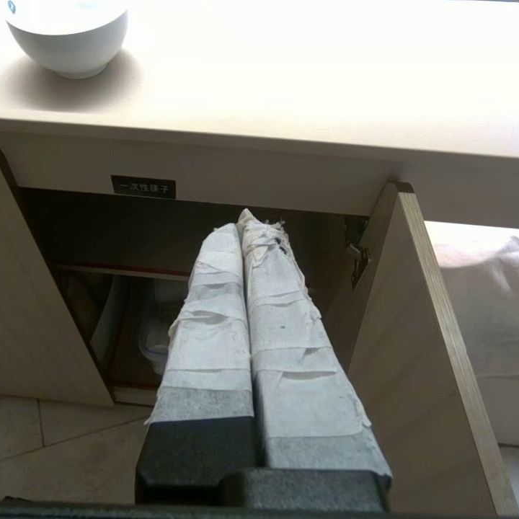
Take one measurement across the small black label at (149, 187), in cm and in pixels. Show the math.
True size ≈ 6.8 cm
Edges: (112, 184), (175, 189)
Size in pixels = sqrt((175 - 112)^2 + (189 - 184)^2) = 63 px
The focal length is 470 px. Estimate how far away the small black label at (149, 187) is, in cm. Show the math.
Depth = focal length * true size / size in pixels = 470 * 6.8 / 63 = 50.7 cm
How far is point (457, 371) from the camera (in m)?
0.34
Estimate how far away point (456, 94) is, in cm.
46.9
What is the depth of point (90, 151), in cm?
46.0
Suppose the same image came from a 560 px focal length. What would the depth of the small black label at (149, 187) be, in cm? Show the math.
Depth = focal length * true size / size in pixels = 560 * 6.8 / 63 = 60.4 cm
